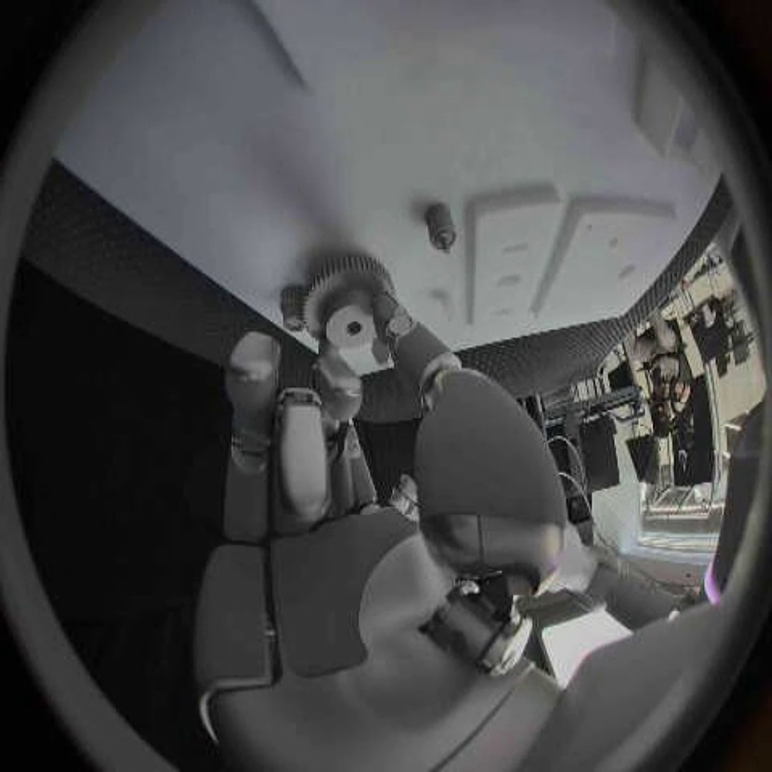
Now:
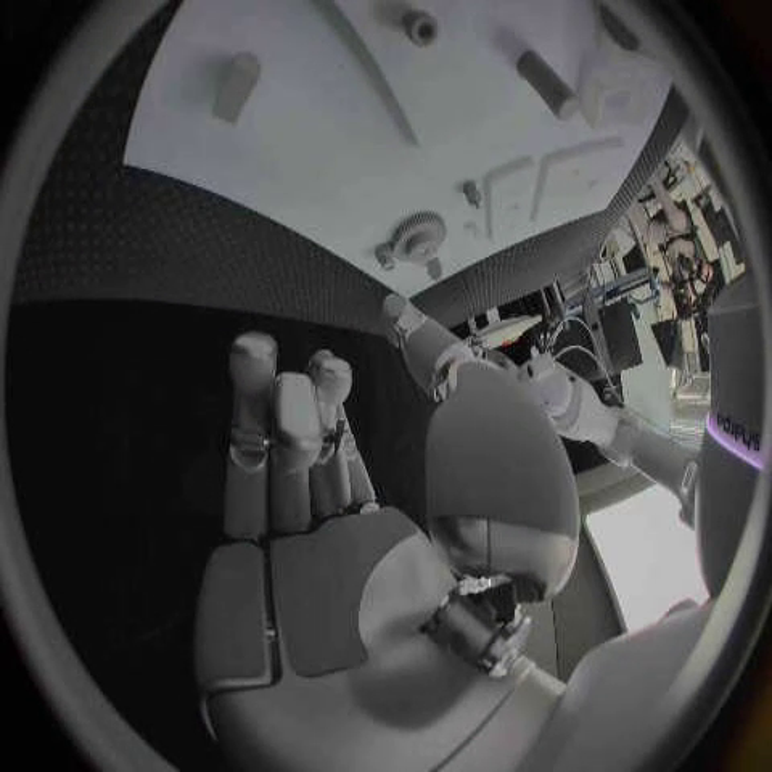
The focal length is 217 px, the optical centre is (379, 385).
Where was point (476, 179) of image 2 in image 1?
[454, 201]
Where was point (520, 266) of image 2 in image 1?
[504, 369]
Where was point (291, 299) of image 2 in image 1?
[189, 334]
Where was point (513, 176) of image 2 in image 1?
[520, 212]
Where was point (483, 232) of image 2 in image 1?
[459, 311]
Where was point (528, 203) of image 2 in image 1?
[533, 279]
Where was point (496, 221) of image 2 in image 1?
[481, 296]
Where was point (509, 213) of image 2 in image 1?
[502, 287]
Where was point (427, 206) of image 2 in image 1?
[358, 237]
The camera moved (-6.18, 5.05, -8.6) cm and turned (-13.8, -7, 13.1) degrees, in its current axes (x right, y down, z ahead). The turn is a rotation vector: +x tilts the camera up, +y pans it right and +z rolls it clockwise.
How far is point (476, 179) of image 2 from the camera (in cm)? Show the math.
In image 1: (454, 201)
Lens distortion: too large to triangulate
Depth by eye ≈ 15.3 cm
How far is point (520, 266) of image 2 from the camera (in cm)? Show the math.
In image 1: (504, 369)
Lens distortion: too large to triangulate
Depth by eye ≈ 37.5 cm
